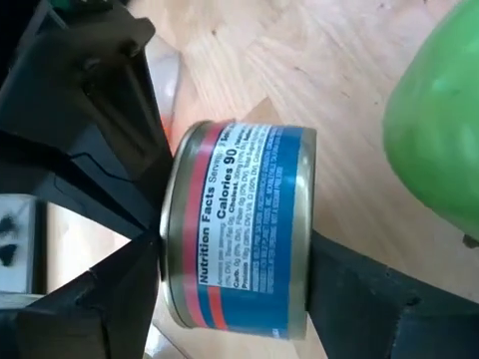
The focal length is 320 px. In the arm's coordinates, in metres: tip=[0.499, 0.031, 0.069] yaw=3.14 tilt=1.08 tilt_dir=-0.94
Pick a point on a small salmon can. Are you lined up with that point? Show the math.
Small salmon can: at (241, 228)
Spot straight below the gripper: (327, 265)
Gap right in the image: about 0.017 m, after correcting for the viewing angle (in raw pixels, the point is left of the landing spot)
Gap up in the image: about -0.003 m
Image right, in the arm's axes = (cos(yaw), sin(yaw)) = (cos(3.14), sin(3.14)) = (-1.000, 0.002)
Image up, in the arm's axes = (-sin(yaw), cos(yaw)) = (-0.002, -1.000)
Move = gap right * image right + gap up * image up = 0.017 * (-1.000, 0.002) + (-0.003) * (-0.002, -1.000) = (-0.017, 0.003) m
Target = tip + move = (0.499, 0.031) + (-0.017, 0.003) = (0.482, 0.034) m
Length of the move = sqrt((-0.017)^2 + 0.003^2) = 0.017 m
Lined up (within 0.02 m)? 0.017 < 0.02, so yes
